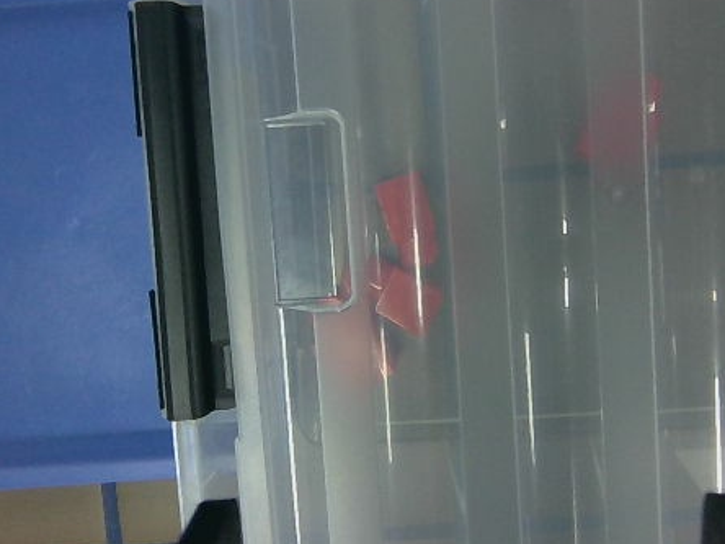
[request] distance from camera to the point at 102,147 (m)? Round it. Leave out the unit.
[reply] 0.48
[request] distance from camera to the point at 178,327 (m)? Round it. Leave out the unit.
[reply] 0.29
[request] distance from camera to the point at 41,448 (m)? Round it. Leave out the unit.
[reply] 0.51
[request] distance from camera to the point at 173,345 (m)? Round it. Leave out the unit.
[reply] 0.29
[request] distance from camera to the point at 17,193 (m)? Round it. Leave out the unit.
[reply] 0.49
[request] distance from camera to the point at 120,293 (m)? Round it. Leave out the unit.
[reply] 0.50
